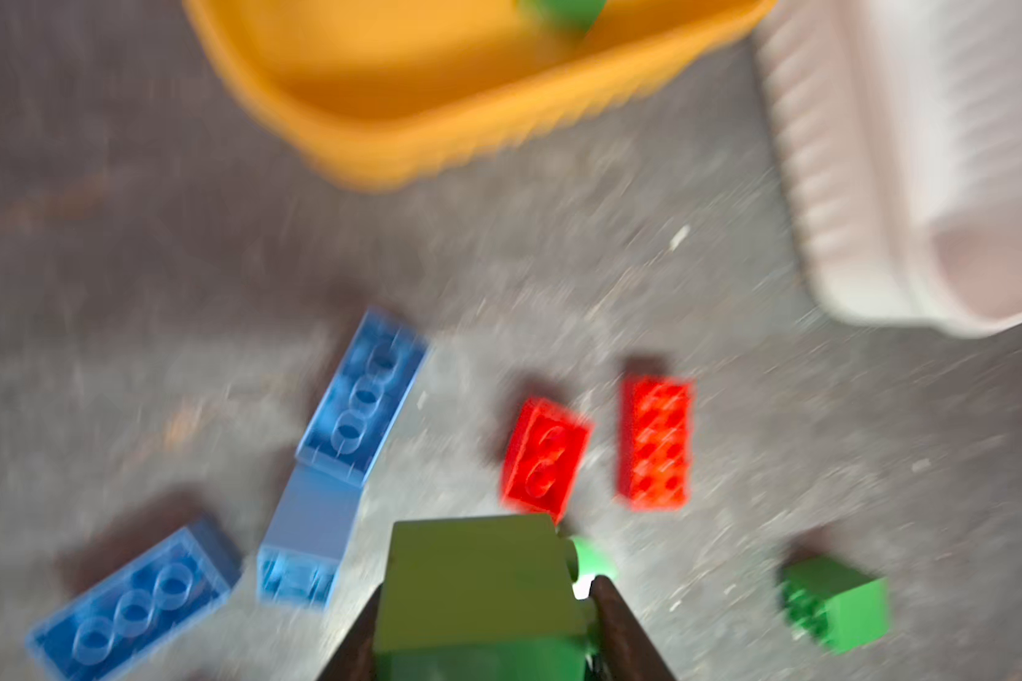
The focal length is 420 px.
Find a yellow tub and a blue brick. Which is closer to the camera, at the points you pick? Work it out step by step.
Yellow tub: at (395, 85), depth ≈ 20.2 cm
Blue brick: at (174, 584), depth ≈ 17.1 cm
Compare the depths: 17.1 < 20.2
Closer: blue brick
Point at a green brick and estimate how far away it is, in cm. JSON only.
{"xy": [834, 600], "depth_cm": 23.3}
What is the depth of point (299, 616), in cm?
20.2
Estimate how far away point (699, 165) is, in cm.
24.5
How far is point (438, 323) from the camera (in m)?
0.21
